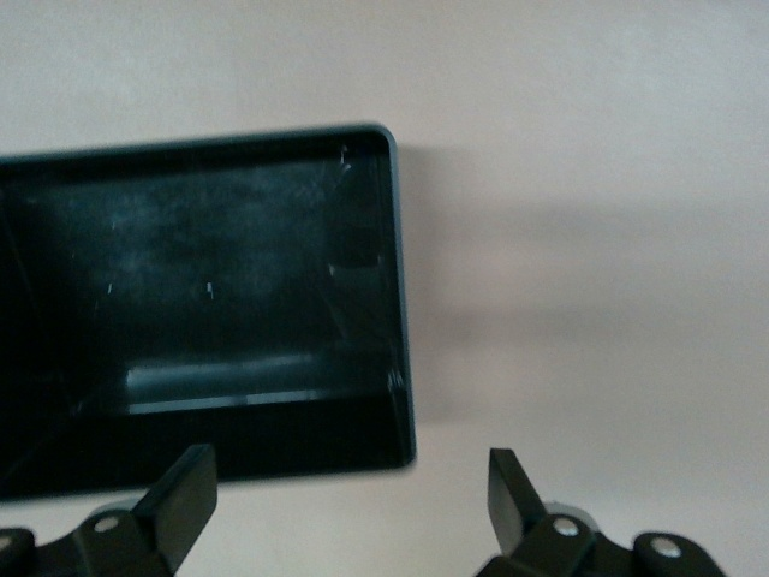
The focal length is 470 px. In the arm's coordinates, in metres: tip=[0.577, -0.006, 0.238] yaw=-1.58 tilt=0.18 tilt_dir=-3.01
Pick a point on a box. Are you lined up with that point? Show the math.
Box: at (228, 325)
Going straight down, the gripper lands at: (364, 278)
Gap right in the picture: about -0.119 m
Gap up in the picture: about -0.040 m
Picture right, in the arm's axes = (cos(yaw), sin(yaw)) = (cos(-1.58), sin(-1.58)) = (-0.009, -1.000)
Picture up, in the arm's axes = (-sin(yaw), cos(yaw)) = (1.000, -0.009)
Move = gap right * picture right + gap up * picture up = -0.119 * (-0.009, -1.000) + (-0.040) * (1.000, -0.009) = (-0.039, 0.119) m
New position = tip + move = (0.577, -0.006) + (-0.039, 0.119) = (0.538, 0.113) m
Length of the move = sqrt((-0.039)^2 + 0.119^2) = 0.125 m
Lined up (within 0.02 m)? 0.125 >= 0.02, so no
